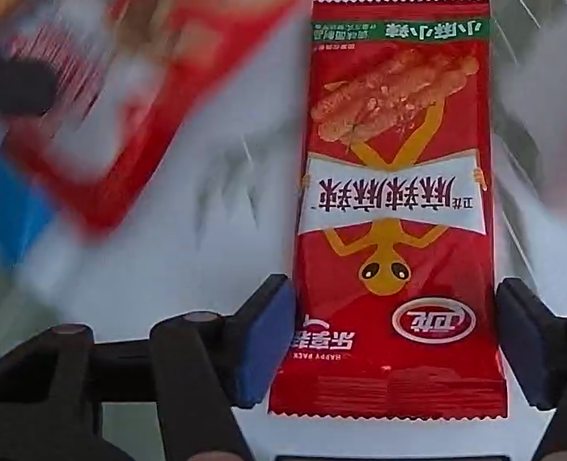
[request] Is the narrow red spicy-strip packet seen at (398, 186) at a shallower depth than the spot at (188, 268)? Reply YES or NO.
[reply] YES
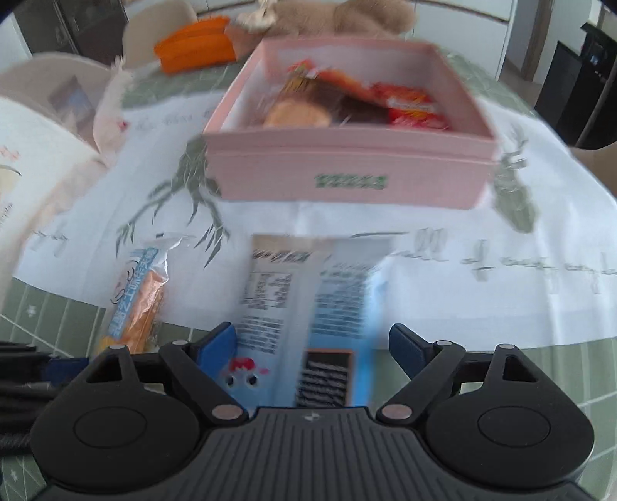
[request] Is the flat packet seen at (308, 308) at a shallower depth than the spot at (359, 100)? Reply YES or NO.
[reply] YES
